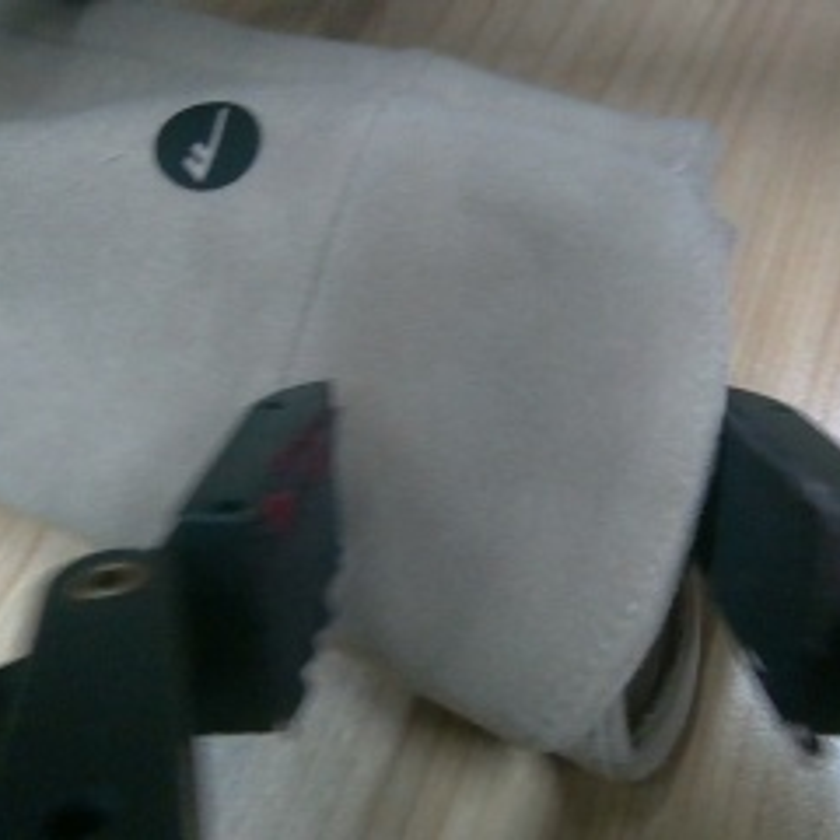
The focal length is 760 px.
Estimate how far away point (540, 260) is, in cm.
8.8
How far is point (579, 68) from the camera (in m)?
0.144
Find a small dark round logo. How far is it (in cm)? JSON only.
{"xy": [211, 134], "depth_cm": 10.0}
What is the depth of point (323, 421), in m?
0.086
